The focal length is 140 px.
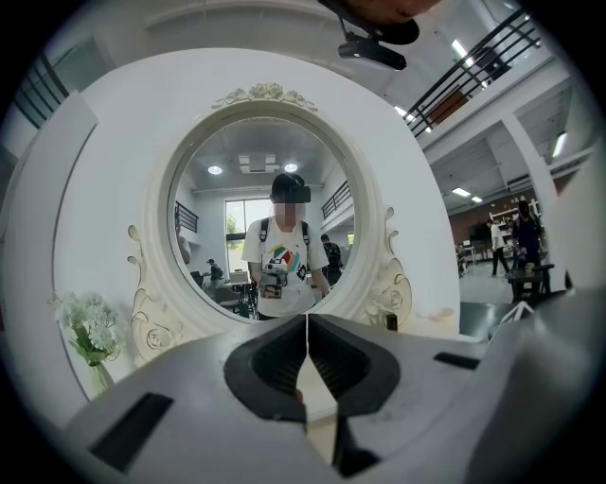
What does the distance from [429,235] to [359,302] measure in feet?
1.33

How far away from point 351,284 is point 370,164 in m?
0.35

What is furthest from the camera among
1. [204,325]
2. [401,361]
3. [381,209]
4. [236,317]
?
[381,209]

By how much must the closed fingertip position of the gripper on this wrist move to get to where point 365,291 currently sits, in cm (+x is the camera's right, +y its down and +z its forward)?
(12.4, 5.2, 17.2)

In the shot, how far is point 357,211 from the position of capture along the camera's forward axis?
35.2cm

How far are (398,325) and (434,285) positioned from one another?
238mm

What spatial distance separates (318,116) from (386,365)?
0.51 m

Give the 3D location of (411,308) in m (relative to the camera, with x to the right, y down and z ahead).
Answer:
(0.293, 0.181, 0.315)

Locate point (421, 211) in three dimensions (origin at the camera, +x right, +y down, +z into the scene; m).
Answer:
(0.435, -0.117, 0.433)

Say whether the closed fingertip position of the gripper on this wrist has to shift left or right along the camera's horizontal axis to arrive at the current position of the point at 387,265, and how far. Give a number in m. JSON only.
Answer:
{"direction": "right", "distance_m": 0.192}

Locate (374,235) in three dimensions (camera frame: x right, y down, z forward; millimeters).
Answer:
(163, -16, 310)

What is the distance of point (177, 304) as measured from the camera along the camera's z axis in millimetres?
189

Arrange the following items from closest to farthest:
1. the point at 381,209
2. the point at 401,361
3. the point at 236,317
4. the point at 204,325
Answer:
the point at 401,361 < the point at 204,325 < the point at 236,317 < the point at 381,209

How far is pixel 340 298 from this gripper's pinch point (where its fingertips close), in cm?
19.3

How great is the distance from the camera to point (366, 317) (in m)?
0.28

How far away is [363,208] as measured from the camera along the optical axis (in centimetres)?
33.7

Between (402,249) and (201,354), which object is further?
(402,249)

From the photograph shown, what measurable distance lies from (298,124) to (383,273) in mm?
496

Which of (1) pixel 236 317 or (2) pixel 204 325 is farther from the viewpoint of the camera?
(1) pixel 236 317

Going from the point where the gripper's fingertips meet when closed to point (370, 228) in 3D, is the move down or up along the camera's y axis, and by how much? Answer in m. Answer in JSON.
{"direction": "up", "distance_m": 0.087}

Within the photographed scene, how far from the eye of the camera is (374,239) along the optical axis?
30.9cm

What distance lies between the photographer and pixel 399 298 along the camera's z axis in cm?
29.2

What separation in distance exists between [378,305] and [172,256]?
0.45 m

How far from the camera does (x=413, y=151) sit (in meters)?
0.56

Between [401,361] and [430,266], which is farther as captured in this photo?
[430,266]

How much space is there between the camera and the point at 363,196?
0.34 meters

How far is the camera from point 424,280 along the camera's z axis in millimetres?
364
